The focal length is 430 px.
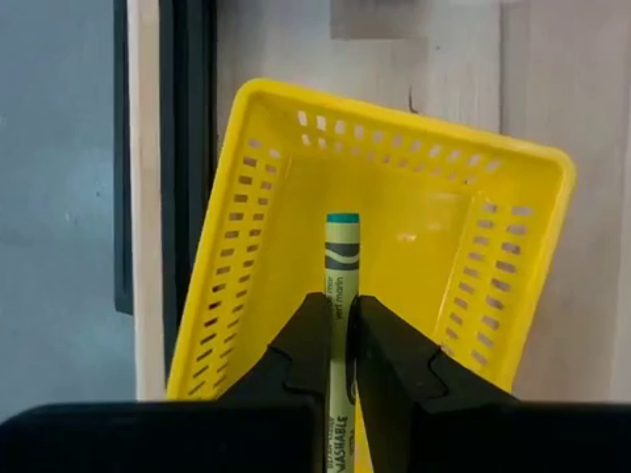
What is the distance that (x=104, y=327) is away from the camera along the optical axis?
106.9 cm

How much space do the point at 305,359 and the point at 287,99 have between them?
9.6 centimetres

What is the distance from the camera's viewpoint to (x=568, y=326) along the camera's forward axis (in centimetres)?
19.6

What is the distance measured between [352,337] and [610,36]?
18.7 centimetres

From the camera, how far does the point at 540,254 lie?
0.138 metres

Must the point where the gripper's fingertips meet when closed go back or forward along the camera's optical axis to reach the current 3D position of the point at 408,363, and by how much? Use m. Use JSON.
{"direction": "back", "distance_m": 0.040}

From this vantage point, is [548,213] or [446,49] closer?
[548,213]

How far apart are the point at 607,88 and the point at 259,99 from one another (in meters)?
0.154

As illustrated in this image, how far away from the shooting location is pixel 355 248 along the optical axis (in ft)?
0.328

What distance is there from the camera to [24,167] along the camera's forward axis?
105.0 centimetres

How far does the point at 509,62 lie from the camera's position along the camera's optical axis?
0.189 metres

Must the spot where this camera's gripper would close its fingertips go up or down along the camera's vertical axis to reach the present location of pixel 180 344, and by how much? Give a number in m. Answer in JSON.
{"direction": "down", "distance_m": 0.018}

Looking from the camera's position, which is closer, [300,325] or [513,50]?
[300,325]

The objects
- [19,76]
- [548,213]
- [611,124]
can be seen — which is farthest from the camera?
[19,76]

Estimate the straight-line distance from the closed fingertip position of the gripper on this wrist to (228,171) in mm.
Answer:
65

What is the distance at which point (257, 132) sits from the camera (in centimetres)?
15.4

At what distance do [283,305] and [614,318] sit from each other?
0.151 meters

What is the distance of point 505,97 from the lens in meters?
0.190

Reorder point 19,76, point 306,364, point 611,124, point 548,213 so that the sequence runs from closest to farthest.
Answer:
point 306,364 → point 548,213 → point 611,124 → point 19,76

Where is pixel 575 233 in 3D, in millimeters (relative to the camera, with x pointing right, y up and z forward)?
(116, 1, 193)

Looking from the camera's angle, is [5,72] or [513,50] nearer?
[513,50]

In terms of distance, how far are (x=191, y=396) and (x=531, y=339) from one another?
0.153 m

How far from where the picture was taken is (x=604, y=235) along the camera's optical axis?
0.630ft

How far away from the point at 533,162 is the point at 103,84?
1.111 m

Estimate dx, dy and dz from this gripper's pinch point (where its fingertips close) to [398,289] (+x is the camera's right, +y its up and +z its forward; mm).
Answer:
(31, -4, 86)

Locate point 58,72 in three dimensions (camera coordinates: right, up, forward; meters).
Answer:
(-0.632, 0.402, 1.025)

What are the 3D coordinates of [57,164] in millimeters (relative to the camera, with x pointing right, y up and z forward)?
(-647, 179, 1043)
